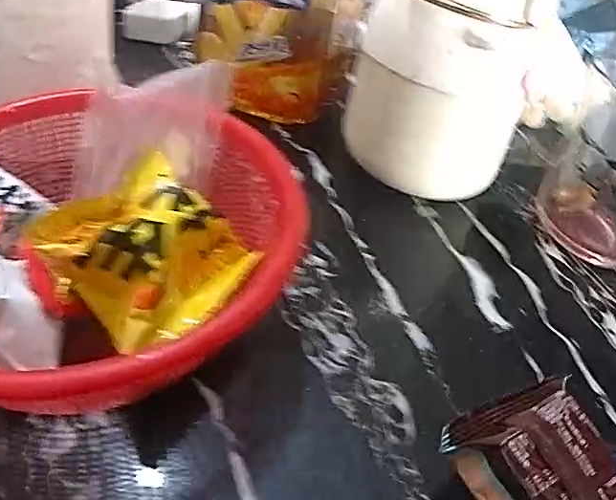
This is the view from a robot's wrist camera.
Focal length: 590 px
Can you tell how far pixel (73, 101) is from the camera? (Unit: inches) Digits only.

10

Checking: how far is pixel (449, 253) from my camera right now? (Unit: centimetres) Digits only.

31

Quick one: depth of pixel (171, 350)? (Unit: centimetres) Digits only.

16

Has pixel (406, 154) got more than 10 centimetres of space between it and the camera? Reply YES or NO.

YES

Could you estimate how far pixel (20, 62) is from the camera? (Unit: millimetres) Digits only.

274

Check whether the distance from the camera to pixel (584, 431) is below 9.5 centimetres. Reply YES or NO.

NO

